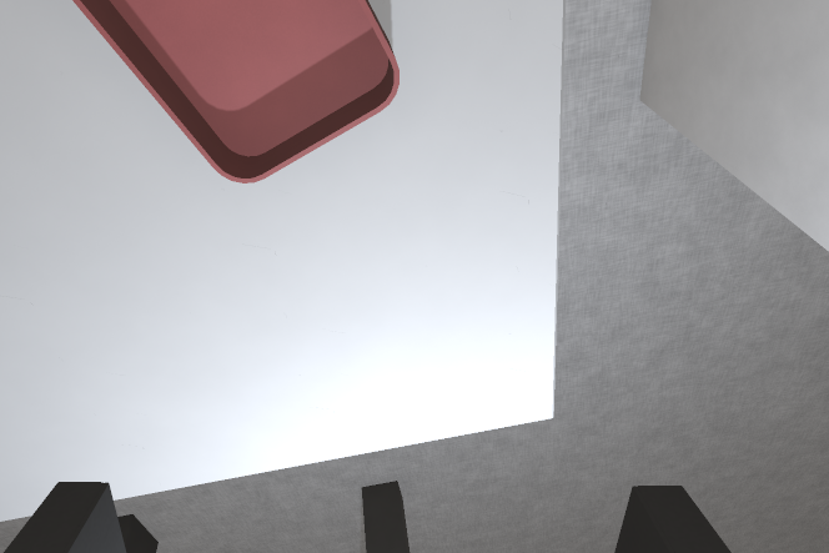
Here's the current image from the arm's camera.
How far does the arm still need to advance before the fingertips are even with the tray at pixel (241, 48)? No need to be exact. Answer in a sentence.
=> Along the gripper's pointing direction, the tray lies ahead of the fingertips by 23 cm.
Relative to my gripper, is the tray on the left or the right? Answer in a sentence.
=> Relative to the gripper, the tray is on the left.
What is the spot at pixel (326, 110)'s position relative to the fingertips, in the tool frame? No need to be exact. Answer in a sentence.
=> The displacement from the fingertips to the spot at pixel (326, 110) in the end-effector frame is 3 cm to the left, 4 cm up and 25 cm forward.
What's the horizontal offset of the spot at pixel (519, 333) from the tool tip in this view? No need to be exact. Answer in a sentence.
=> The side offset from the fingertips to the spot at pixel (519, 333) works out to 11 cm to the right.
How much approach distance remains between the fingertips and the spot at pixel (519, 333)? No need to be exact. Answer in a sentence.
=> Projected onto the approach axis, the distance from the fingertips to the spot at pixel (519, 333) comes to 30 cm.
